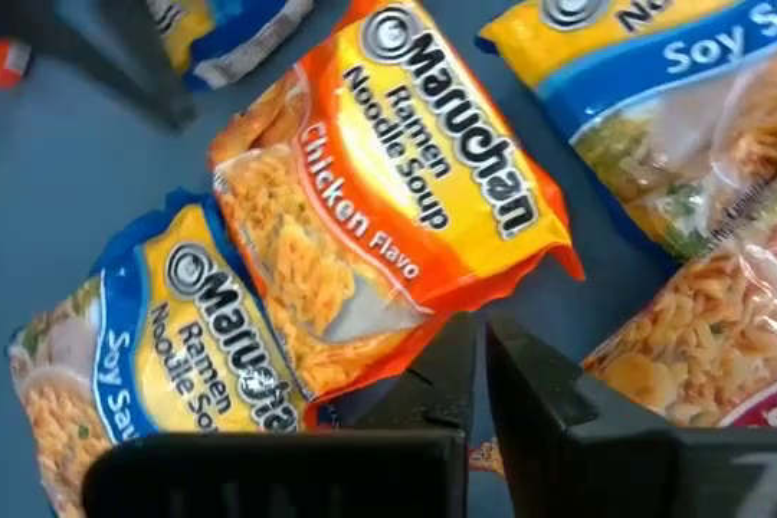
Query: is the blue-and-yellow noodle packet seen at (697, 91) on the gripper's right side
Return a boolean.
Result: true
Query: on the wrist cam picture how far up or down is the blue-and-yellow noodle packet seen at (697, 91) from where the fingers aim
Answer in a sentence.
Result: In the end effector frame, the vertical misalignment between the approach axis and the blue-and-yellow noodle packet seen at (697, 91) is 5.3 centimeters up.
Query: What forward advance puts the fingertips level with the blue-and-yellow noodle packet seen at (697, 91)? Answer in a sentence.
Result: Moving straight along its axis, the tool tip reaches the level of the blue-and-yellow noodle packet seen at (697, 91) after 4.5 centimeters.
